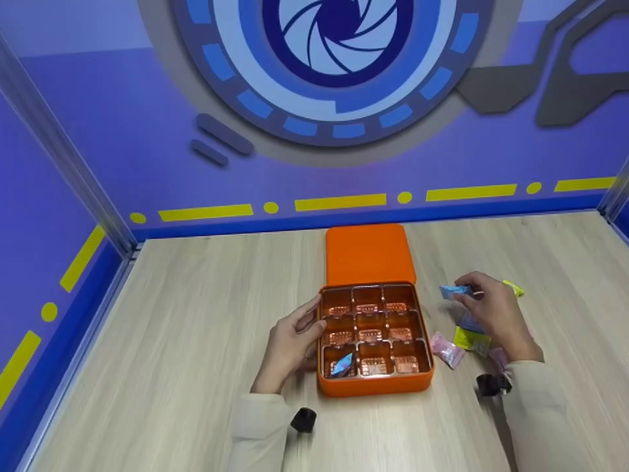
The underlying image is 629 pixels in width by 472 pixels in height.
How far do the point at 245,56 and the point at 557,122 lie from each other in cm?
63.3

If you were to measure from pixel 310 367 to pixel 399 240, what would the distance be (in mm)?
344

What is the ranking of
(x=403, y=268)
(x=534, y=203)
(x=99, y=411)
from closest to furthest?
(x=99, y=411) < (x=403, y=268) < (x=534, y=203)

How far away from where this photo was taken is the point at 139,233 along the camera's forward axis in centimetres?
88.5

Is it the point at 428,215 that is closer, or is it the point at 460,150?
the point at 460,150

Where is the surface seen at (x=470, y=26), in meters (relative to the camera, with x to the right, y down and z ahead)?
(0.263, -0.355, 0.562)

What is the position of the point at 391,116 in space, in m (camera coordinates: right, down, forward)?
(0.154, -0.239, 0.677)

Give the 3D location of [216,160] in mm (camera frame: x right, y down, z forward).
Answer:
(-205, -159, 748)

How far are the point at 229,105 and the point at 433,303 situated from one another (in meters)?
0.549

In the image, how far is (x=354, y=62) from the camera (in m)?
0.608

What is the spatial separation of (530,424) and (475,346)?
160mm

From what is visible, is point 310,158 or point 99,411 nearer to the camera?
point 99,411

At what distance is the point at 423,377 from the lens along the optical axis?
544 millimetres

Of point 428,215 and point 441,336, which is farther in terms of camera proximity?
point 428,215

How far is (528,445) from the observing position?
16.99 inches

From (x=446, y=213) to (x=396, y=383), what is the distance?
1.475 feet

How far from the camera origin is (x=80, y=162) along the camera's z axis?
0.754 meters

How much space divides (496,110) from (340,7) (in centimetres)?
36.1

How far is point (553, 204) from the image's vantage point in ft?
2.688

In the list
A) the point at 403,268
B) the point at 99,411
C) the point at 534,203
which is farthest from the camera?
the point at 534,203

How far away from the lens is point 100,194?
2.602 feet

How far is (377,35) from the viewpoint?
577mm

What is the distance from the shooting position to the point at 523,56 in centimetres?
59.1
